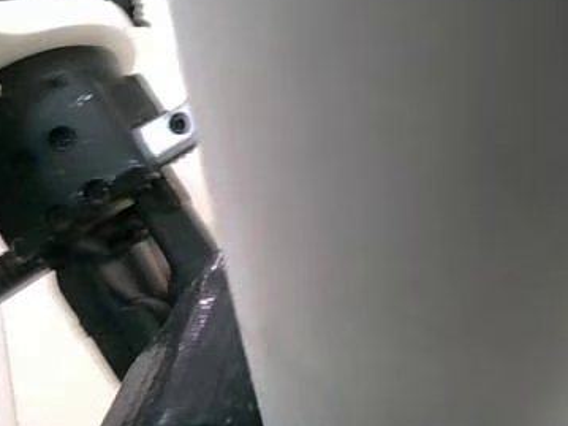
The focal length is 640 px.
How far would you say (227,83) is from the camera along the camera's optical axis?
0.175 feet

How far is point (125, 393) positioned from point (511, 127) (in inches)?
1.81

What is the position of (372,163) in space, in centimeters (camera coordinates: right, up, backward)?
(0.7, 0.4, -5.0)

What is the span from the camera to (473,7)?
0.041 meters

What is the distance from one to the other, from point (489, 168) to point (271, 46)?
0.019 metres

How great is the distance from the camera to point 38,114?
0.148 m

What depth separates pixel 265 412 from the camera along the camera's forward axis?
0.065m

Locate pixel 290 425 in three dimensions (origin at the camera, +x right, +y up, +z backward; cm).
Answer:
(0.1, -2.0, -6.3)

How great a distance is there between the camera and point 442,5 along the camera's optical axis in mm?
42

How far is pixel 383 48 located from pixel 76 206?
0.122m

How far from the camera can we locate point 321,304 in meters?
0.059

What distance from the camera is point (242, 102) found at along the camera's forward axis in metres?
0.053

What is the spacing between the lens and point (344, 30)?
0.147 ft

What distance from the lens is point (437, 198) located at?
4.9 cm

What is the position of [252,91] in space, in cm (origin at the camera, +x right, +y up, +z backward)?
(-0.2, 1.0, -5.2)

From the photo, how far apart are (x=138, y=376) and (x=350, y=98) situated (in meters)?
0.037

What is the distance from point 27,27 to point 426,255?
0.407ft

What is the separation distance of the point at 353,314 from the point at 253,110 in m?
0.020
